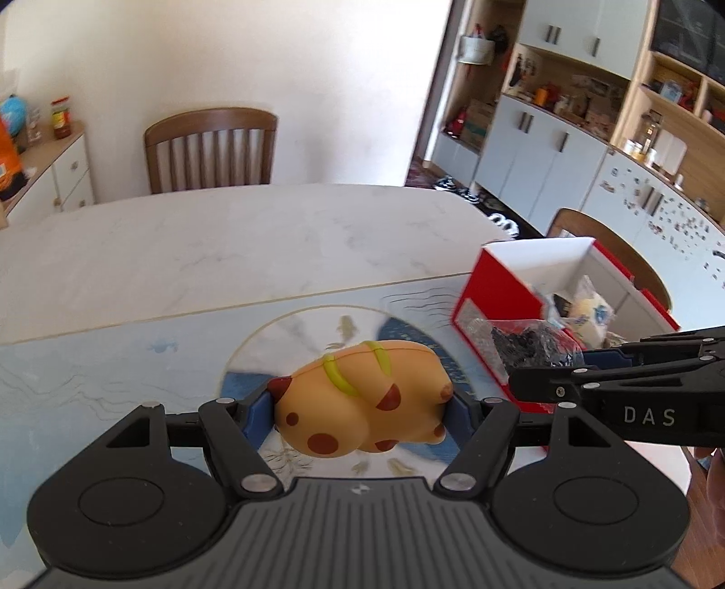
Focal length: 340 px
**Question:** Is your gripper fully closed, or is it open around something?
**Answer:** Open around a soft toy

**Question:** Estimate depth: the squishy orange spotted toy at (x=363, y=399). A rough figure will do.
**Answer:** The z-distance from the camera to the squishy orange spotted toy at (x=363, y=399) is 12 centimeters.

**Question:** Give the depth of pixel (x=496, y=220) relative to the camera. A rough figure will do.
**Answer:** Measured from the camera, pixel (x=496, y=220) is 237 centimeters away.

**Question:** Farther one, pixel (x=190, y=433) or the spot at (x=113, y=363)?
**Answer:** Comparing the spot at (x=113, y=363) and pixel (x=190, y=433), the more distant object is the spot at (x=113, y=363).

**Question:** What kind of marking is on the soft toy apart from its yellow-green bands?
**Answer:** Reddish-brown spots

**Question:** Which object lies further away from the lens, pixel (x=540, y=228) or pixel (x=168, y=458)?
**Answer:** Out of pixel (x=540, y=228) and pixel (x=168, y=458), the one further from the camera is pixel (x=540, y=228).

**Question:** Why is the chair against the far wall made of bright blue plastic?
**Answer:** It isn't blue plastic; the chair by the far wall is brown and looks wooden.

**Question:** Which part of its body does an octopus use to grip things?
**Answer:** An octopus grips things with the suckers on its arms.

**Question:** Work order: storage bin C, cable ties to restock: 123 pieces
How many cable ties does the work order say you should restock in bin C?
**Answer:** 123 pieces

